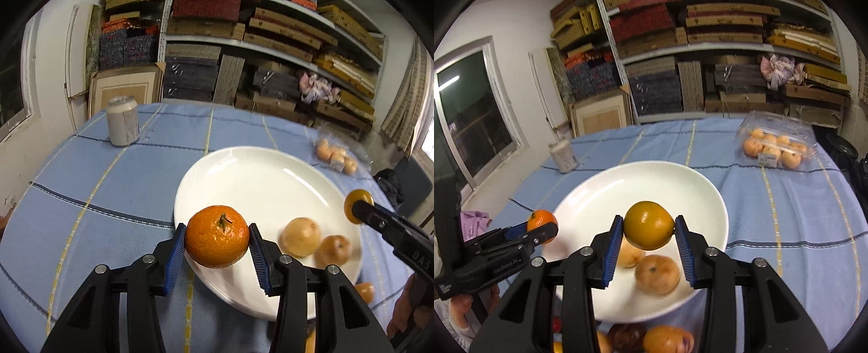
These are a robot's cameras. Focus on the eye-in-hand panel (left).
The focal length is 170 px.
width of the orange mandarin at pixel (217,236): 4.3 centimeters
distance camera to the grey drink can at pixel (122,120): 25.2 centimeters
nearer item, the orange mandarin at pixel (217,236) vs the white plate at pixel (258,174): The orange mandarin
